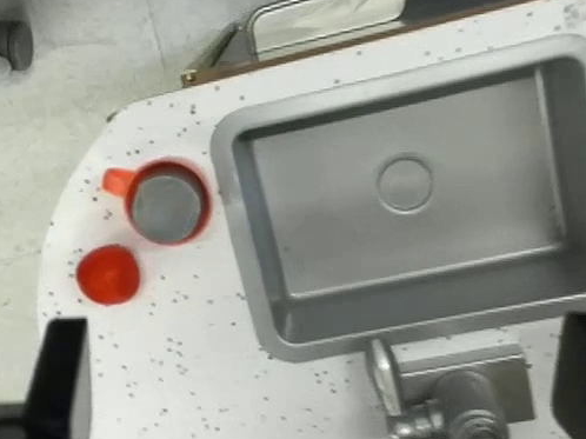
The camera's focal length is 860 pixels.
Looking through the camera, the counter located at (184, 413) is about 26 in away.
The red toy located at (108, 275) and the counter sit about 5 in from each other.
